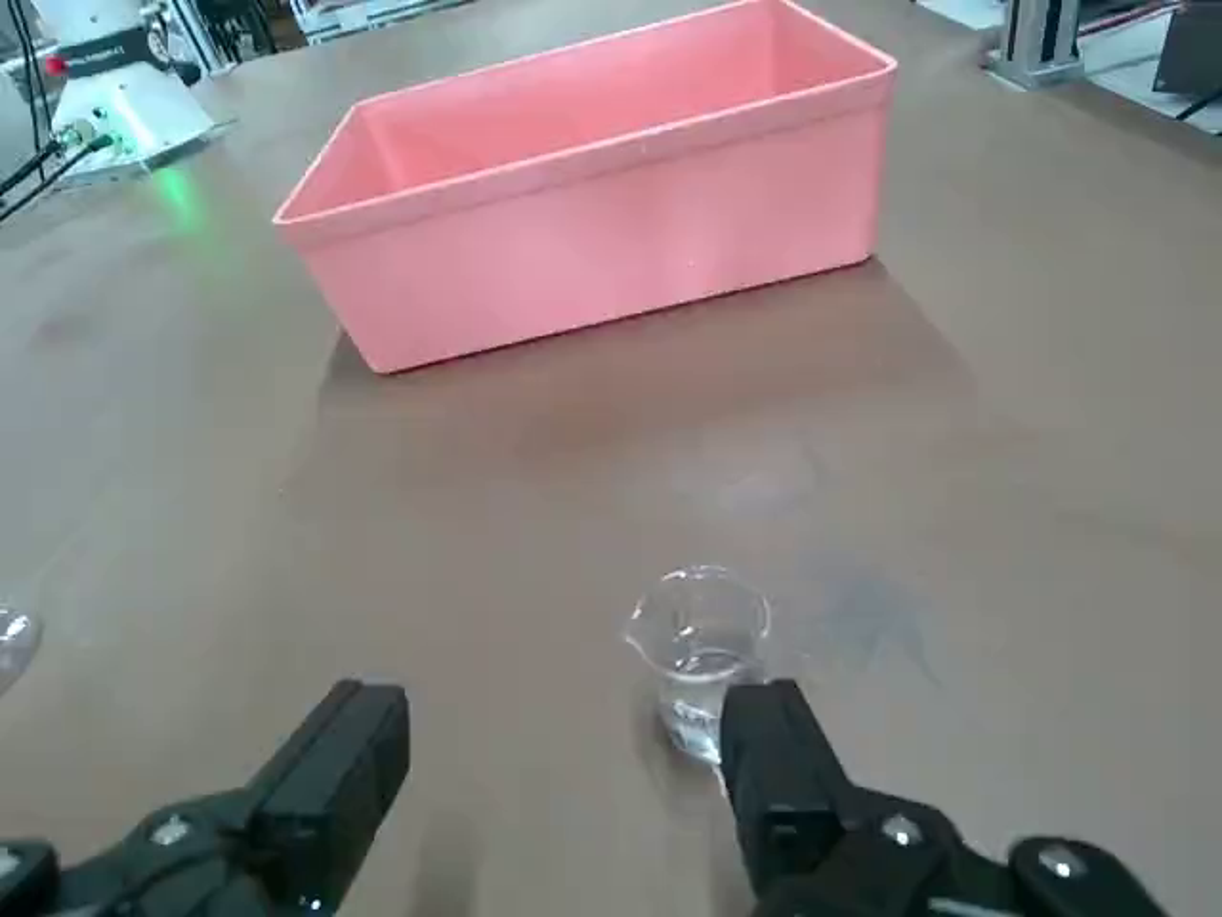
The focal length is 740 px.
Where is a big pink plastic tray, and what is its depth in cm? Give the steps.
Location: (690, 157)
Endpoints: (299, 250), (886, 110)
Size in the image = √((886 − 299)² + (250 − 110)²) = 603 px
True size ≈ 30.2 cm
Depth = focal length × true size ÷ size in the image = 740 × 30.2 ÷ 603 = 37.1 cm
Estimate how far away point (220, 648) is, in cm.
30.0
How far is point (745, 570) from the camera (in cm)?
27.4
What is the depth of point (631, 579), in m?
0.282
